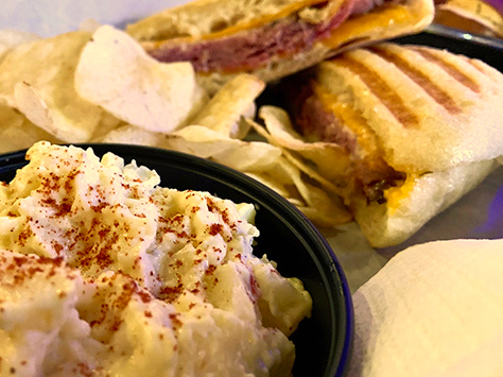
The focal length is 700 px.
please estimate depth for the panini sandwich at pixel <404, 130>
A. 0.501 m
B. 0.114 m
C. 0.239 m
Answer: C
Verify: the surface at <67, 294> has smaller depth from the camera than the potato chip at pixel <136, 83>.
A. Yes
B. No
Answer: A
depth check: the surface at <49, 26> beyond the surface at <59, 230>?
A. Yes
B. No
Answer: A
What distance is the surface at <91, 192> from the camera at?
A. 0.192 m
B. 0.083 m
C. 0.126 m
D. 0.293 m
Answer: A
Q: distance between the panini sandwich at pixel <404, 130> and the surface at <49, 26>?
A. 0.112 m
B. 0.186 m
Answer: B
